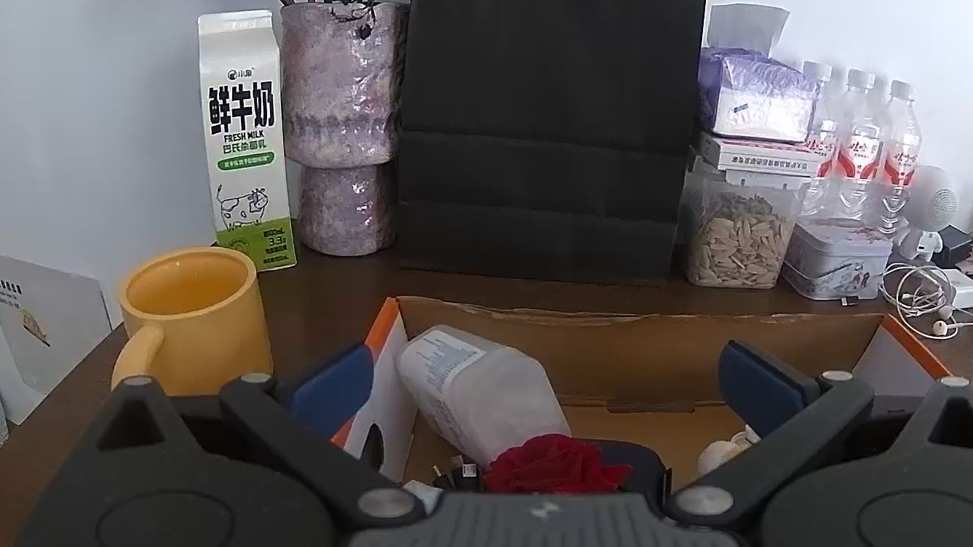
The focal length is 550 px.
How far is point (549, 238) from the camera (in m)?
0.486
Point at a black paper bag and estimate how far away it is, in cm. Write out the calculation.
Location: (548, 91)
Endpoints: (408, 38), (697, 65)
Apparent span = √((697 − 408)² + (65 − 38)²) = 290 px
Actual span ≈ 24.4 cm
Distance from the camera = focal length × actual span / apparent span = 550 × 24.4 / 290 = 46.3 cm
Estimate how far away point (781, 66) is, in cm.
41.9
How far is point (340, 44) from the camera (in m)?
0.419
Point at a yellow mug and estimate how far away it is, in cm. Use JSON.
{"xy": [208, 284], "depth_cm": 31.0}
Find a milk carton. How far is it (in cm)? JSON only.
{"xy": [236, 45], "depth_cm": 38.3}
